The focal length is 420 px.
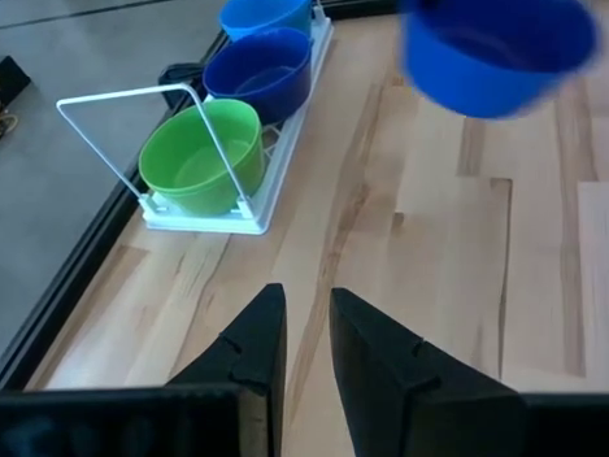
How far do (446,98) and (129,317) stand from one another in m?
0.304

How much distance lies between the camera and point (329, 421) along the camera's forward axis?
0.273 m

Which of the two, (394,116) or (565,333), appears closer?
(565,333)

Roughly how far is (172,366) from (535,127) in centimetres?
36.6

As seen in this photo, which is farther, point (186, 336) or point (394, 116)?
point (394, 116)

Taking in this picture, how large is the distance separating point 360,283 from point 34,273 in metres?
1.811

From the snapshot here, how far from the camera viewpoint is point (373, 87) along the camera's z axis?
469 millimetres

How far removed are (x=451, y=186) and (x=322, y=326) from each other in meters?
0.161

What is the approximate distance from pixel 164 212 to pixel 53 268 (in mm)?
1572

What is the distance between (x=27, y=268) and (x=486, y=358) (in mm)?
1956

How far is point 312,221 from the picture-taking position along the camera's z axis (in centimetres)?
37.6

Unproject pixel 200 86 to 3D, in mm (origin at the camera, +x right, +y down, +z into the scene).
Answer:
(-135, -184, 536)

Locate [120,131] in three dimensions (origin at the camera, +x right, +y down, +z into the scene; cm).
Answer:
(-94.0, -49.3, 207.3)

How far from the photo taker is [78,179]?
201.8 cm

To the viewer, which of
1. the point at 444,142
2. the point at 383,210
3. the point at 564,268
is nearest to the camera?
the point at 564,268

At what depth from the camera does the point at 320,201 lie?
1.273 ft

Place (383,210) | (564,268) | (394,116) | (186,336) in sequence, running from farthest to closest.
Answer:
1. (394,116)
2. (383,210)
3. (186,336)
4. (564,268)

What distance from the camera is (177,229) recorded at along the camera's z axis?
16.20 inches

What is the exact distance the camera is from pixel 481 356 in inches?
10.87

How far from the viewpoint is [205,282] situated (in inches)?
14.36

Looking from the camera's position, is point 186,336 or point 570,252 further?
point 186,336

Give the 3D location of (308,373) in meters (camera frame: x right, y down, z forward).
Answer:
(0.002, 0.101, 0.295)

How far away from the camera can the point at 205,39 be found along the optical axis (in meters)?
2.560
